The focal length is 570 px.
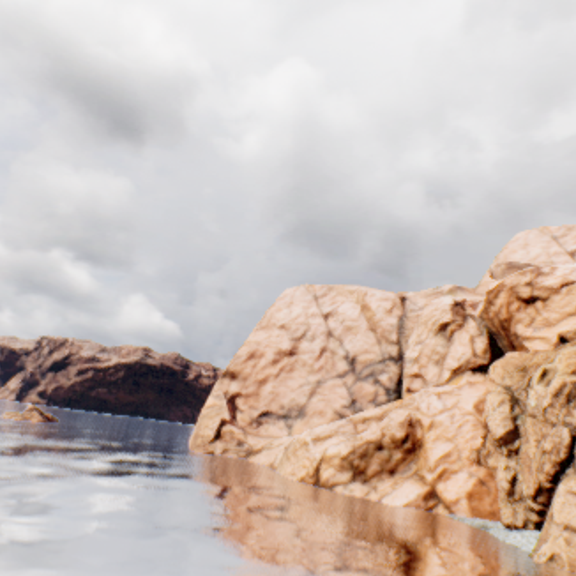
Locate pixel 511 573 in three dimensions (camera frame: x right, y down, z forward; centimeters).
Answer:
(1215, 1543, 3494)

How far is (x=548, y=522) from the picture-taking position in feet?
135

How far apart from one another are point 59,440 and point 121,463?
1492 cm

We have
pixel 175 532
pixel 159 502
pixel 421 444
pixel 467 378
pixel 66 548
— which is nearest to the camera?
pixel 66 548

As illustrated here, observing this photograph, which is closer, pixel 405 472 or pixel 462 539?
pixel 462 539

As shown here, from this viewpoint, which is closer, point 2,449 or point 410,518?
point 410,518

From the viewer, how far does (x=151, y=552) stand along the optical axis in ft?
92.2

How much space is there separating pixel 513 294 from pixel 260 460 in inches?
1413

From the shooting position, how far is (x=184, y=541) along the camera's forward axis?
30.8 metres

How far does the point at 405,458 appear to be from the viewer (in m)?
59.4

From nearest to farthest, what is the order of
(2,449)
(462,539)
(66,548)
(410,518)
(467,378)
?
(66,548)
(462,539)
(410,518)
(2,449)
(467,378)

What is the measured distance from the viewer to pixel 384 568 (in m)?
31.9

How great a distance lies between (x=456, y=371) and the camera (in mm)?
68122

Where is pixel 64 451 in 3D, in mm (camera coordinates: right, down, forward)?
(-22672, 16007, 58092)

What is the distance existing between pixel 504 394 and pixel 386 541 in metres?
17.5

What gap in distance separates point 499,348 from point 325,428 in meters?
22.0

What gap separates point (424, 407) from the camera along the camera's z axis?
207 feet

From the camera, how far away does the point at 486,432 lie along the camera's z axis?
56.4m

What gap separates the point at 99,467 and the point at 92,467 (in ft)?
2.40

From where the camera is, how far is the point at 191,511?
38743 millimetres

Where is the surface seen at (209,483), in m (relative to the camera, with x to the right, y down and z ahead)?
(-7.05, 16.40, 51.22)

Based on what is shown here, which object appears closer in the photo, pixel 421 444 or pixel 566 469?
pixel 566 469

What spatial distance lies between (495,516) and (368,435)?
1339 cm
